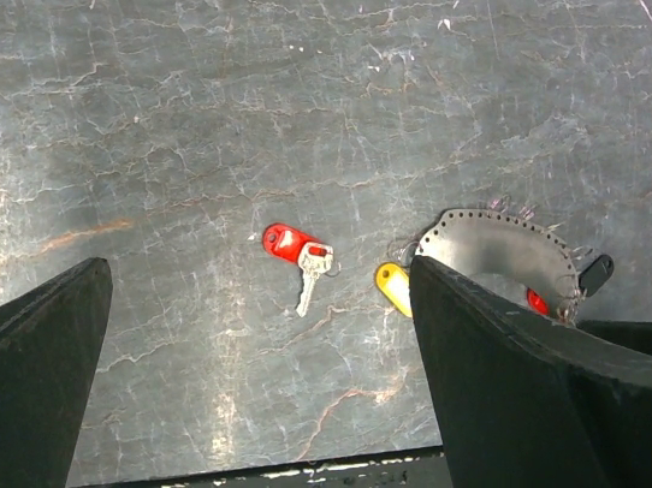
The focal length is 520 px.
**Question:** Quick check: is the red key at (286,240) more than 31 cm away from the fingertips on the gripper, as the crow flies? Answer yes or no.
**Answer:** No.

**Question:** Horizontally, relative to the yellow-headed key at (392,278), is the red key at (286,240) left or right in the picture?
**Answer:** left

